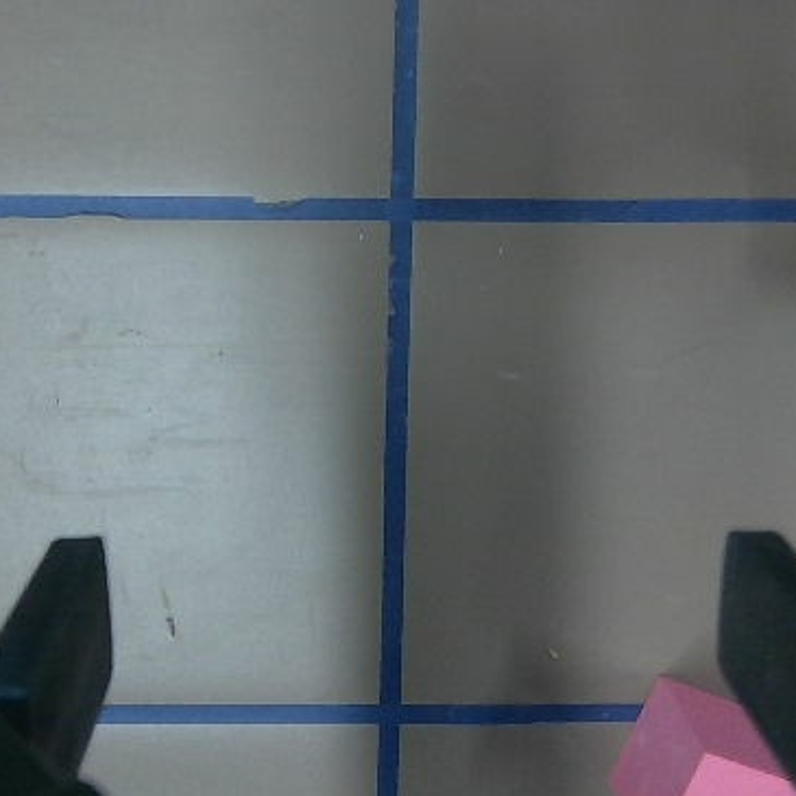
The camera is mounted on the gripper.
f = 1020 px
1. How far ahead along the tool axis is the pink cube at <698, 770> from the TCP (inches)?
9.0 inches.
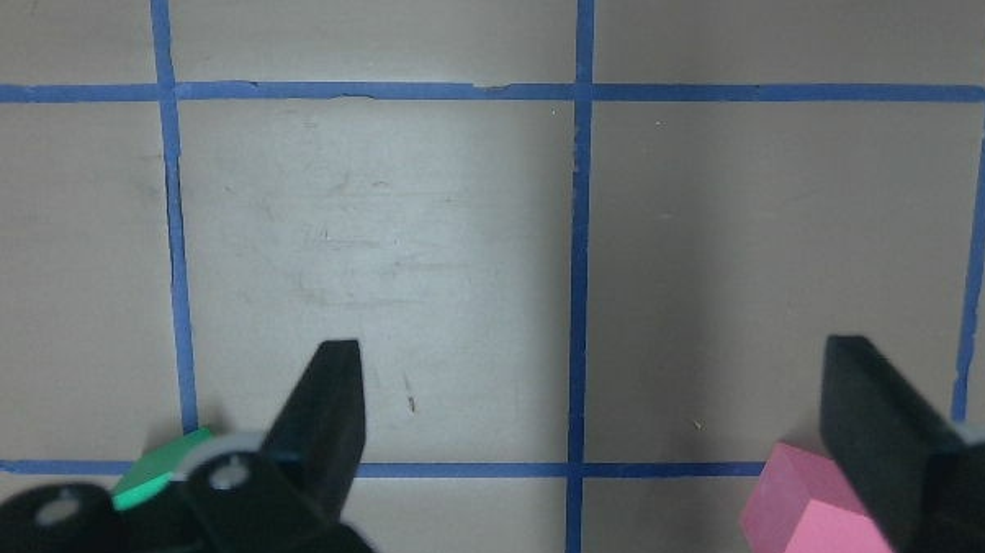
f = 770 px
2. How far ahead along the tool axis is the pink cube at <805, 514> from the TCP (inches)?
9.1 inches.
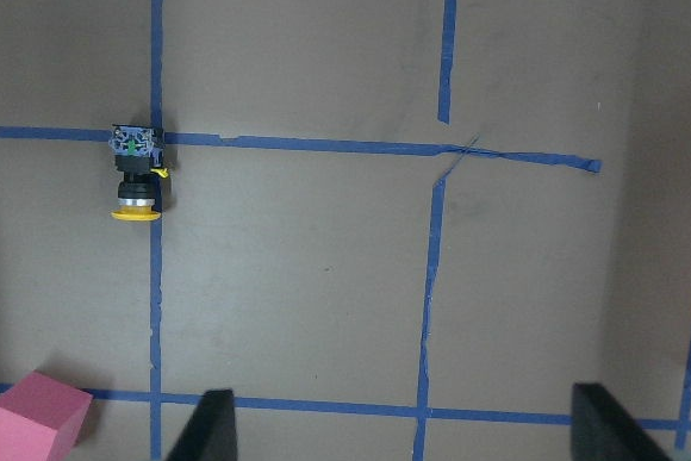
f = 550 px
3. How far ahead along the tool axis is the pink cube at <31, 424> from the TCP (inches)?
10.6 inches.
